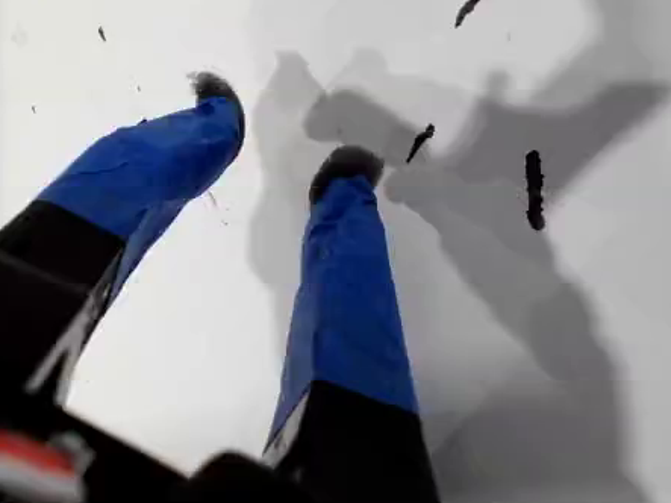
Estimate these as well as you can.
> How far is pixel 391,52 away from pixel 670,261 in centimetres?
7.3cm
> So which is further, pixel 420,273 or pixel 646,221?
pixel 420,273
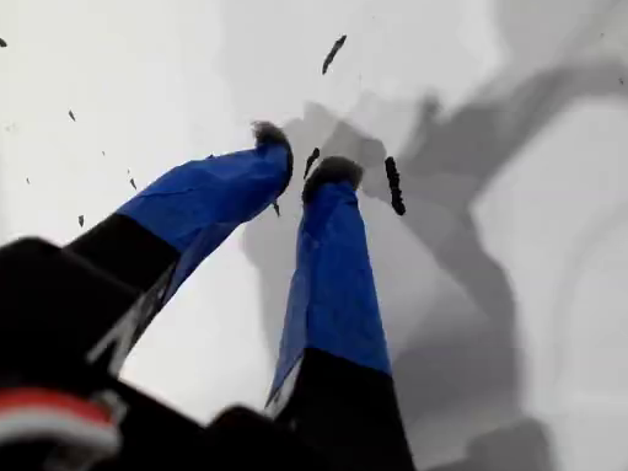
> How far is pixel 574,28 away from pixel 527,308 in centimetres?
7.3cm
